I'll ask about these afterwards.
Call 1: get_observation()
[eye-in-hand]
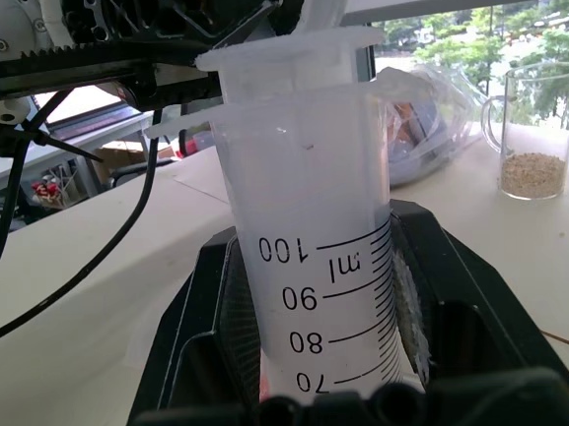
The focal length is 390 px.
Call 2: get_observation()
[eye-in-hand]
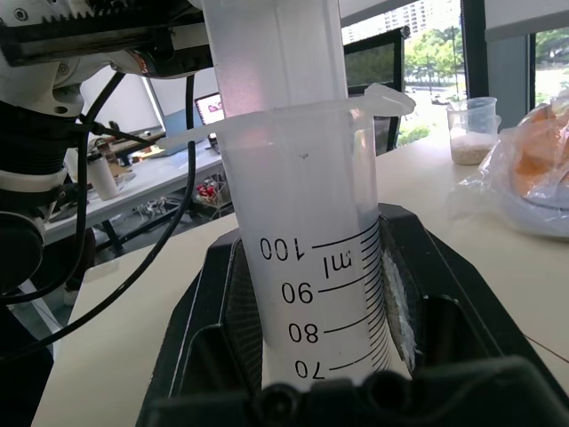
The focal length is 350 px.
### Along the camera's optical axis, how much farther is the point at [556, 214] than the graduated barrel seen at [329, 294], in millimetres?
about 262 mm

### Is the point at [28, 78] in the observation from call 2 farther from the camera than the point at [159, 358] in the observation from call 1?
yes

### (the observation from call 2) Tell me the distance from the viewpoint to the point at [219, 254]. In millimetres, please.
about 79 mm

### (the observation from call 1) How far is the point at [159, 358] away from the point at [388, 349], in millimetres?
about 49 mm

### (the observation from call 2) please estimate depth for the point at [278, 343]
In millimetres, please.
about 81 mm

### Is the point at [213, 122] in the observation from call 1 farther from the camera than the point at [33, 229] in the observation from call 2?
no

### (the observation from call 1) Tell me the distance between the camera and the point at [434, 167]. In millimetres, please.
about 503 mm

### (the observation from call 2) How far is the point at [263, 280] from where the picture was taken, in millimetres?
about 77 mm

